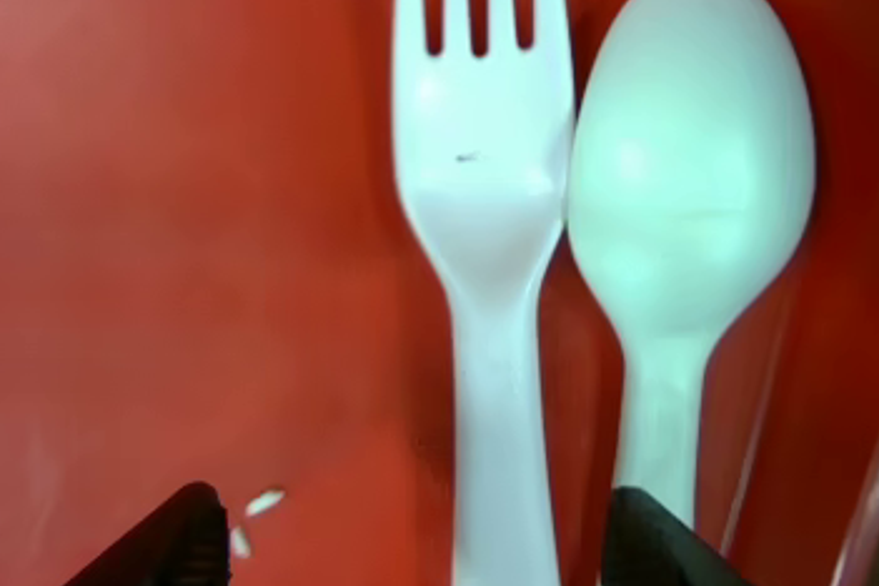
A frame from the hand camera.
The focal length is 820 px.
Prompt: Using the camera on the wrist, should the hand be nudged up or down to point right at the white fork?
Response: Up

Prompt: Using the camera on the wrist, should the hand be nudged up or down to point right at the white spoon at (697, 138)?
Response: Up

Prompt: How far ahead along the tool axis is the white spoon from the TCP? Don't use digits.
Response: Three centimetres

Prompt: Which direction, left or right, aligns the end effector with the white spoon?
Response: Right

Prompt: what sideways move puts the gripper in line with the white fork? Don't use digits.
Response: One centimetre to the right

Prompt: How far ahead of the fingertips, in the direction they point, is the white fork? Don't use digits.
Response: Three centimetres

